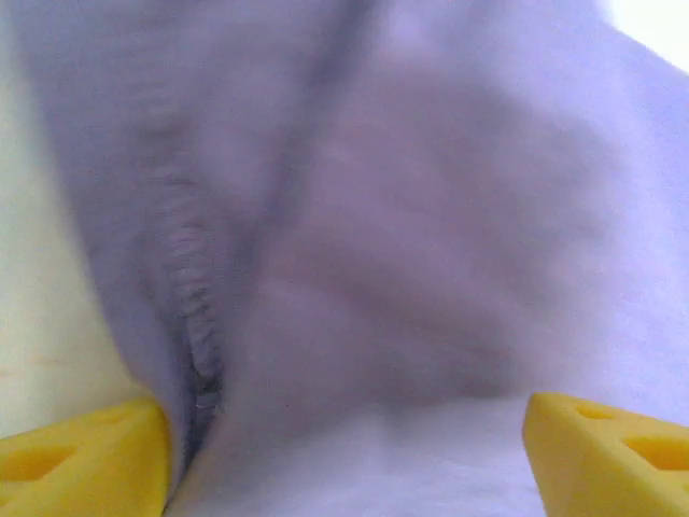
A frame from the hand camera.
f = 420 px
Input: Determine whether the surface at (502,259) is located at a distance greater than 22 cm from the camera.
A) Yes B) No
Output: B
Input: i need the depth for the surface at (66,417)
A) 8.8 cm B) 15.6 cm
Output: A
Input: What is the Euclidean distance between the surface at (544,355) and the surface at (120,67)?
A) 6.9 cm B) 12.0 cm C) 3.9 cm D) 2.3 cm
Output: B
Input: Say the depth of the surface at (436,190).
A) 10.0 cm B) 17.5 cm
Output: A
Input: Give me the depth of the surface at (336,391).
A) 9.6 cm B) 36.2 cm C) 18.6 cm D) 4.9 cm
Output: A
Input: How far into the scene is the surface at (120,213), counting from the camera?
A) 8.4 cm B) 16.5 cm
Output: A
